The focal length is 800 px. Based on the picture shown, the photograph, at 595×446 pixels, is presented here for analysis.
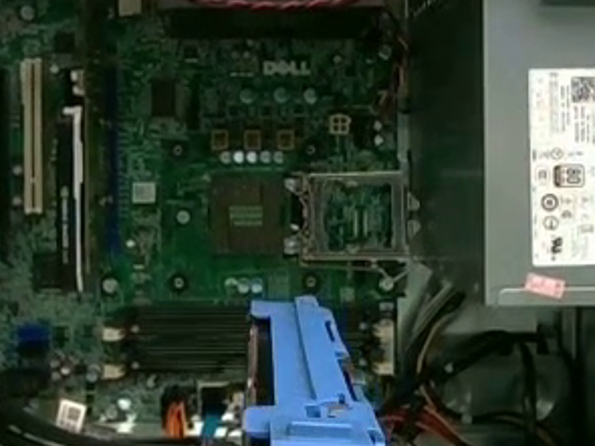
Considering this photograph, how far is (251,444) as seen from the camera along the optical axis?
0.482 ft

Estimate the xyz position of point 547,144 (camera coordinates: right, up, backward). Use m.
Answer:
(0.099, 0.031, -0.318)

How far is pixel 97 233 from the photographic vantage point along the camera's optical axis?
399 mm

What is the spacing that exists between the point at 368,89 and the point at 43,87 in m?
0.182

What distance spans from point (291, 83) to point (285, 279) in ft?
0.364

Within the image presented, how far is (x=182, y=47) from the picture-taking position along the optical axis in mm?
443

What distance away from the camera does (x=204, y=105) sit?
17.60 inches

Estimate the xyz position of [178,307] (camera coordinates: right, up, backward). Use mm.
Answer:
(-68, -47, -455)

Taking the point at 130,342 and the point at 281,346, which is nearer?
the point at 281,346

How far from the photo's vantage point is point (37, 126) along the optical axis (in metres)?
0.428

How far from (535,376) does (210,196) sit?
214mm

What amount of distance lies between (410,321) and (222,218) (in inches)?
4.88

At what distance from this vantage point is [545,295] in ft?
1.059

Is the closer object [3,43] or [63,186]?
[63,186]

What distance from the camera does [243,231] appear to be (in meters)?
0.453

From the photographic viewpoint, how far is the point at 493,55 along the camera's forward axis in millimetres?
314

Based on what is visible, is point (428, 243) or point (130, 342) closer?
point (428, 243)

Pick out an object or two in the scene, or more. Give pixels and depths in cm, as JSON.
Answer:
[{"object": "carrier", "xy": [313, 442], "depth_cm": 13.7}, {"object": "motherboard", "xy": [224, 192], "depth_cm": 45.1}]
